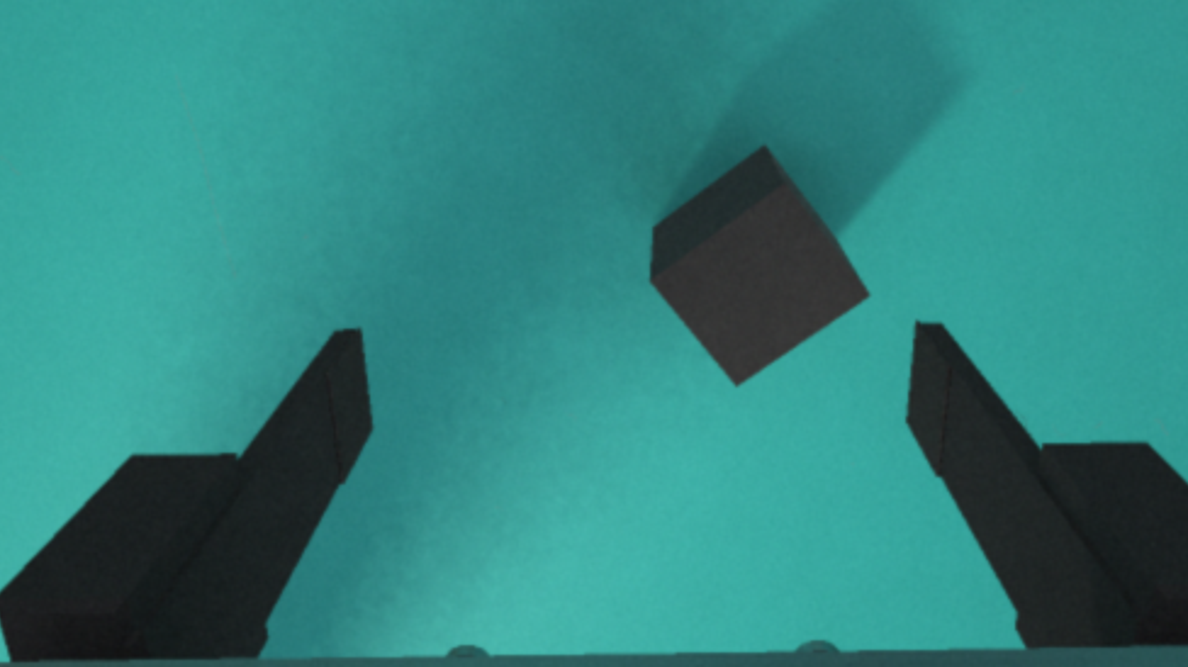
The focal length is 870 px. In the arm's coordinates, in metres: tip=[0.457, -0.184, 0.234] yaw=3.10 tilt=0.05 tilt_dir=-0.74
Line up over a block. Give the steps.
Block: at (753, 266)
Going straight down, the gripper lands at: (654, 183)
Offset right in the image ≈ 0.030 m
Offset up in the image ≈ -0.011 m
Image right, in the arm's axes = (cos(yaw), sin(yaw)) = (cos(3.10), sin(3.10)) = (-0.999, 0.042)
Image up, in the arm's axes = (-sin(yaw), cos(yaw)) = (-0.042, -0.999)
Move = offset right × image right + offset up × image up = 0.030 × (-0.999, 0.042) + (-0.011) × (-0.042, -0.999) = (-0.030, 0.012) m
New position = tip + move = (0.457, -0.184) + (-0.030, 0.012) = (0.427, -0.172) m
Length of the move = √((-0.030)² + 0.012²) = 0.032 m
Lined up to begin with (within 0.02 m)? 0.032 ≥ 0.02, so no
